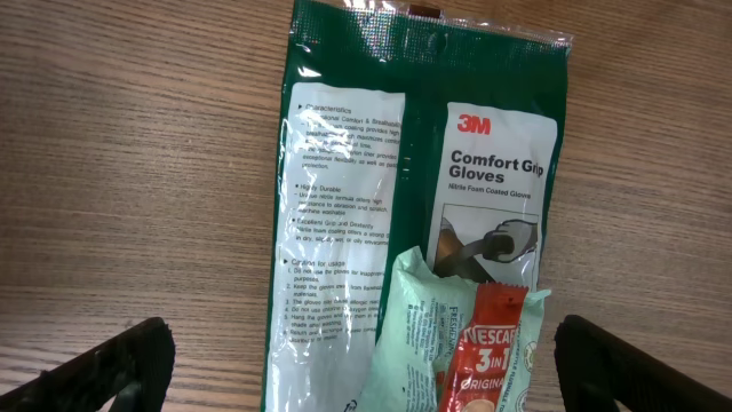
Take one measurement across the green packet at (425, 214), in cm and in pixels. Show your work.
Physical span ≈ 12.9 cm
Endpoints: (274, 201), (544, 225)
Span in the image = √((544 − 274)² + (225 − 201)²) = 271 px
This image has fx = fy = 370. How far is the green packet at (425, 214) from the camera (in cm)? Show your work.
Depth = focal length × physical span / span in the image = 370 × 12.9 / 271 = 17.6 cm
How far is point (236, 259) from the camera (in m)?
0.175
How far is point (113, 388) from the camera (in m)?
0.072
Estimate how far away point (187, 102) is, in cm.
16.8
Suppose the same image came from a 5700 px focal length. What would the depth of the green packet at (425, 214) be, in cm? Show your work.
Depth = focal length × physical span / span in the image = 5700 × 12.9 / 271 = 271.3 cm
